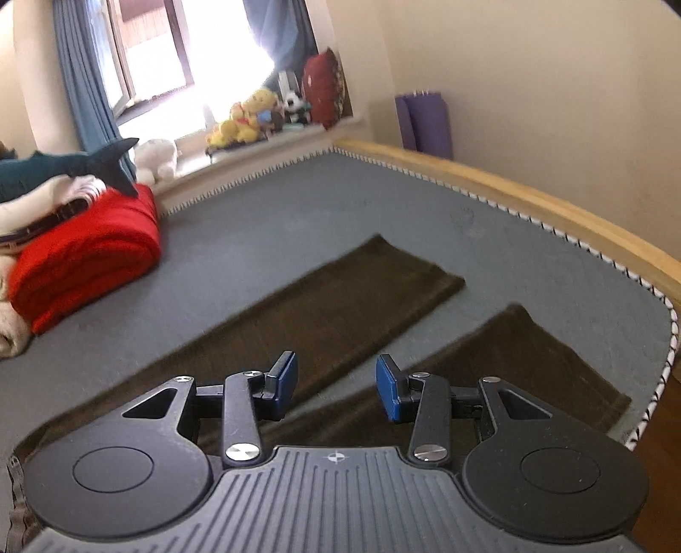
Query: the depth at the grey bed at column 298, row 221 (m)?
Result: 0.907 m
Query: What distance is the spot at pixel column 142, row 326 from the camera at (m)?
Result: 0.676 m
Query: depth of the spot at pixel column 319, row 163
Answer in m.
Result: 1.346 m
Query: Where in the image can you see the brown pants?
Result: column 341, row 306
